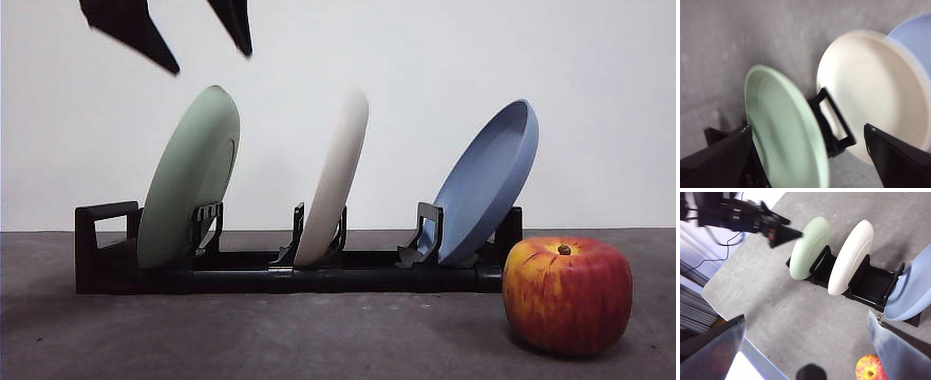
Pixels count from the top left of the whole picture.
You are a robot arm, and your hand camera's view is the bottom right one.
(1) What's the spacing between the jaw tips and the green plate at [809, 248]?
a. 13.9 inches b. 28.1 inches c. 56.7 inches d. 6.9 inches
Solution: a.
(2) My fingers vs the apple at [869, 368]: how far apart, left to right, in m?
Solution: right: 0.018 meters
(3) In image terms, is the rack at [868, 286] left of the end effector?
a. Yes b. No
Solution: b.
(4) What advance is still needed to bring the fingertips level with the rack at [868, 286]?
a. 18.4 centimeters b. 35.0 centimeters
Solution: b.
